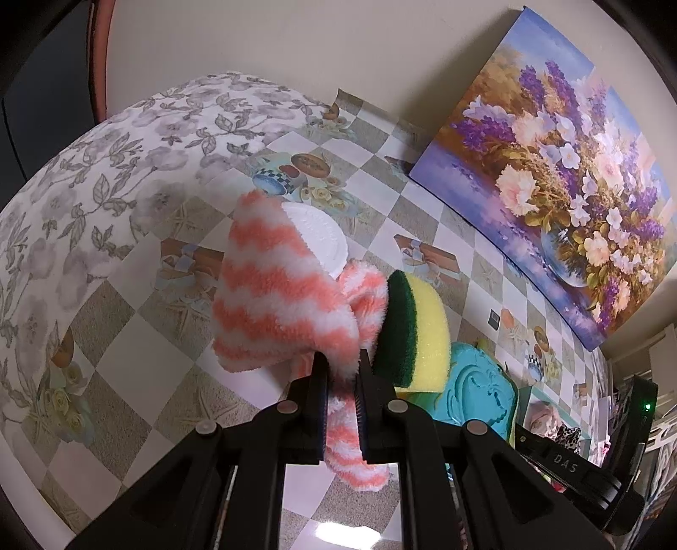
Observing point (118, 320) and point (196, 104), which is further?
point (196, 104)

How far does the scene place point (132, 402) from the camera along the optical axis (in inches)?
5.22

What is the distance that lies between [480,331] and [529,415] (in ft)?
0.468

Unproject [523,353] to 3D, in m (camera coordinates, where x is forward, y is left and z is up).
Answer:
(0.286, -0.259, -0.087)

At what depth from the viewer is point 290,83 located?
1.316 ft

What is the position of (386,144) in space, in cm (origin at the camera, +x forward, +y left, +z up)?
(37.8, -8.3, 24.4)

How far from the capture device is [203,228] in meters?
0.215

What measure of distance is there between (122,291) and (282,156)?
243 millimetres

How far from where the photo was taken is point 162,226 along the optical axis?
0.657 ft

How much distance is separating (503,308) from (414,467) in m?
0.334

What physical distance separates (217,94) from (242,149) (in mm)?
204

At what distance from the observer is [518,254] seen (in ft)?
1.176

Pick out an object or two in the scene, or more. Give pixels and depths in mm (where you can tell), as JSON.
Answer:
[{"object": "flower painting", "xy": [571, 169]}, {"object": "white round lid", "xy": [317, 236]}, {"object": "teal embossed case", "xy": [478, 393], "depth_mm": 131}, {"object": "fluffy pink-and-white striped cloth", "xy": [275, 296], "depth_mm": 99}]

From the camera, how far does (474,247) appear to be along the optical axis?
0.341 metres

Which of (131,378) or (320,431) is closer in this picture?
(320,431)

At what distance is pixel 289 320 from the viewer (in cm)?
10.0

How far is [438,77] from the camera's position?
0.996 ft

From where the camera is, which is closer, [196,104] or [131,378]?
[131,378]
